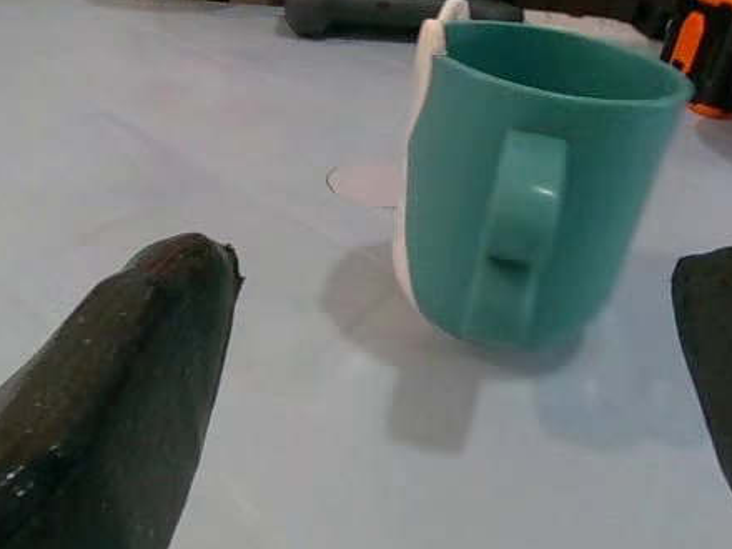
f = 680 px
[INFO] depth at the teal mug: 179 mm
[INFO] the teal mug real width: 73 mm
